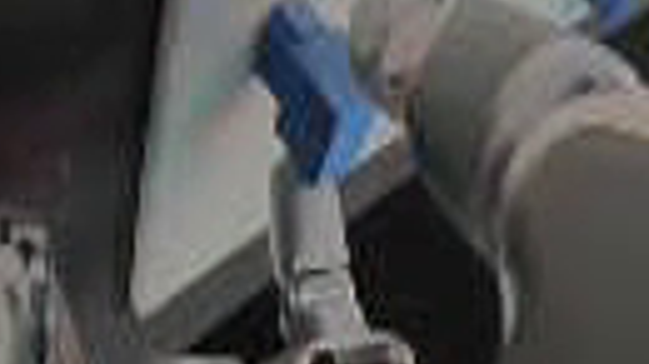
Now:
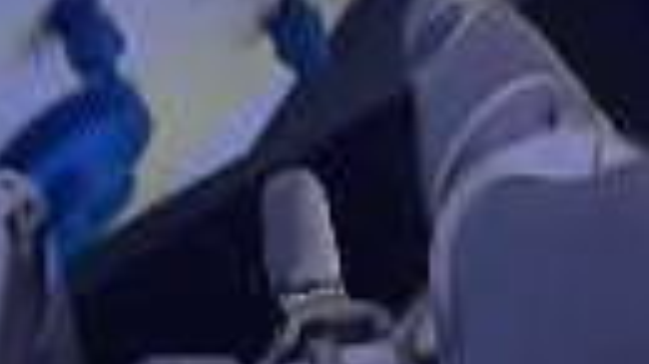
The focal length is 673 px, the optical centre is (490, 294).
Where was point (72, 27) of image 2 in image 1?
out of view
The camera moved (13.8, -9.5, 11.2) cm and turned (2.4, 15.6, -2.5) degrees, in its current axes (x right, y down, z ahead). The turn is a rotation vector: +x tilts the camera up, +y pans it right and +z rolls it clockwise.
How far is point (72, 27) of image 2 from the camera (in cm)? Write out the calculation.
Match in image 1: out of view, so can't triangulate
Depth ≈ 13.1 cm
